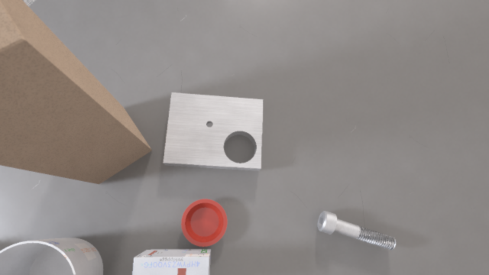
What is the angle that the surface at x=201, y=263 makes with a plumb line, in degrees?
approx. 90 degrees
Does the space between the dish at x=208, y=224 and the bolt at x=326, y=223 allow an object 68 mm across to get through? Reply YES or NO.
YES
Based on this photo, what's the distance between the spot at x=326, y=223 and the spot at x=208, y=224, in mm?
approx. 138 mm
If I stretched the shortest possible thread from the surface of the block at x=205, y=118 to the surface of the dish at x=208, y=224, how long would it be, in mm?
approx. 38 mm
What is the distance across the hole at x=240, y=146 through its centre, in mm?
approx. 40 mm
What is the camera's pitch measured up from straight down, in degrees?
approx. 15 degrees
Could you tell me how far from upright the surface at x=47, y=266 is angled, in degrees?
approx. 90 degrees
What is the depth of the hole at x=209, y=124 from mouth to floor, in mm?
approx. 8 mm
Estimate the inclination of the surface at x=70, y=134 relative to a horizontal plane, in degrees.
approx. 90 degrees
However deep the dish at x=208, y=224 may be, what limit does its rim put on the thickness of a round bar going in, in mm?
approx. 44 mm
